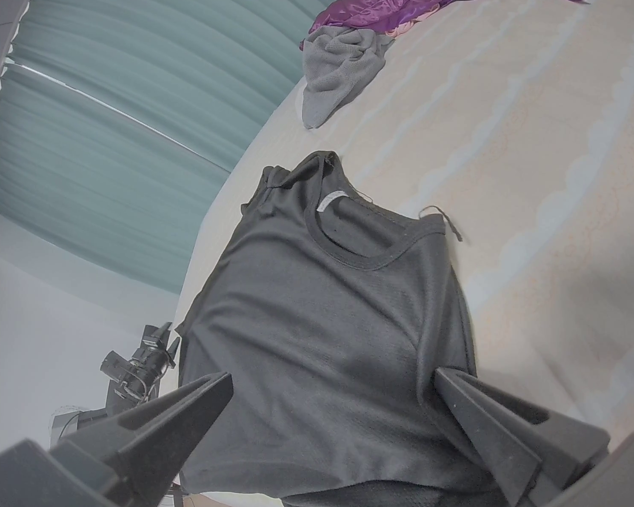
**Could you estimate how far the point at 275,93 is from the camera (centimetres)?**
132.6 centimetres

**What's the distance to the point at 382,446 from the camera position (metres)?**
0.088 metres

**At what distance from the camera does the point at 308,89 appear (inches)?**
14.3 inches

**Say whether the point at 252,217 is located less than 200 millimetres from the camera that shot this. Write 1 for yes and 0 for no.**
0

